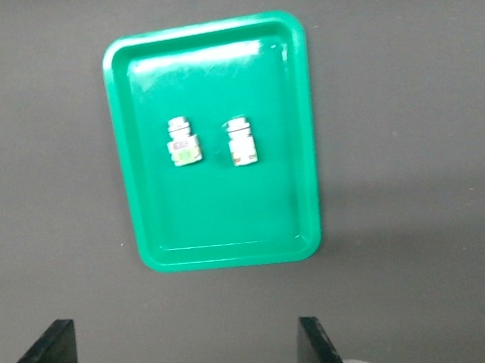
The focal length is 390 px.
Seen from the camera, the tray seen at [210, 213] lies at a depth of 22.5 inches.
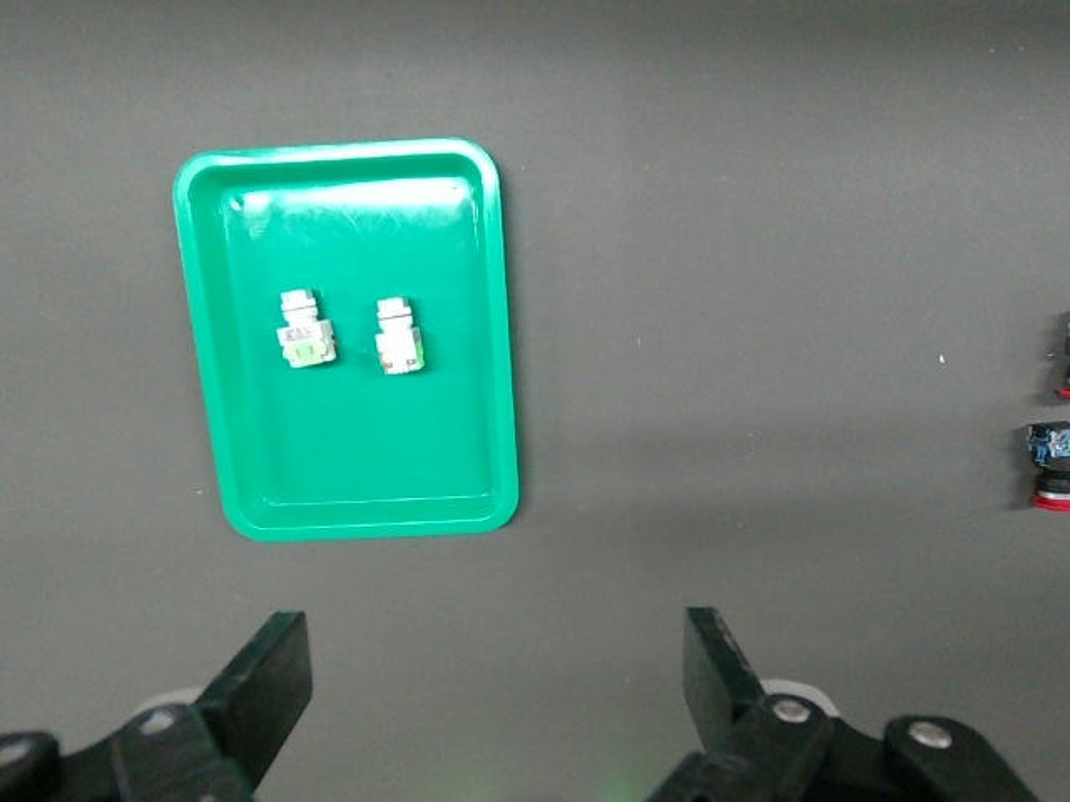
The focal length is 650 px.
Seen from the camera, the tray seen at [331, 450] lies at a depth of 23.2 inches.
